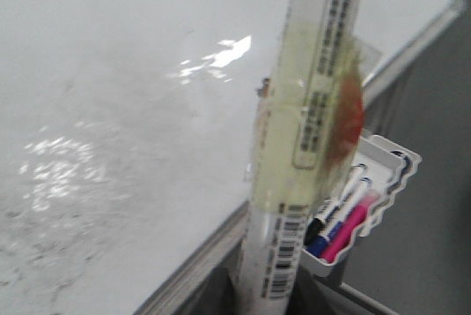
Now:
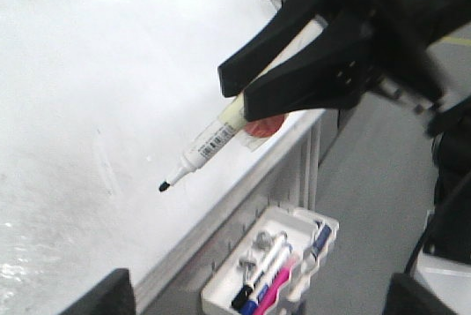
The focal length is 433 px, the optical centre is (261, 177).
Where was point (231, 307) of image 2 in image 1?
[299, 242]
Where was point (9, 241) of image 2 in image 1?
[72, 170]
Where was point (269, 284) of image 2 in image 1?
[343, 222]
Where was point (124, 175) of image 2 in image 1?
[211, 91]
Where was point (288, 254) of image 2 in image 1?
[366, 190]
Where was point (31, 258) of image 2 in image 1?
[98, 193]
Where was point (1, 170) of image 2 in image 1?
[64, 74]
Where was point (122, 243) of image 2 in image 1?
[204, 180]
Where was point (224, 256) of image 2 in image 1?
hidden
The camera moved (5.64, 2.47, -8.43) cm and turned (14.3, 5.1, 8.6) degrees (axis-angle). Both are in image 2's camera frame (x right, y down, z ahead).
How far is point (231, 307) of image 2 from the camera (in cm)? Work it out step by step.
In image 1: (299, 242)
Lens distortion: small
Corrected for the turn = (299, 242) rotated by (-14.3, -5.1, -8.6) degrees = (280, 354)
Shift in x = 280 - 231 = 49 px
Pixels from centre = 280 - 261 = 19 px
Depth = (focal length * move right - pixels from centre * move ahead) / shift = (433 * 5.64 - 19 * (-8.43)) / 49 = (2442.12 - (-160.17)) / 49 = 2602.29 / 49 = 53.1 cm
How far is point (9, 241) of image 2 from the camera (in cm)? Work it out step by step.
In image 1: (72, 170)
Lens distortion: small
Corrected for the turn = (72, 170) rotated by (-14.3, -5.1, -8.6) degrees = (26, 316)
Shift in y = 316 - 241 = 75 px
Pixels from centre = 316 - 177 = 139 px
Depth = (focal length * move down - pixels from centre * move ahead) / shift = (433 * 2.47 - 139 * (-8.43)) / 75 = (1069.51 - (-1171.77)) / 75 = 2241.28 / 75 = 29.9 cm
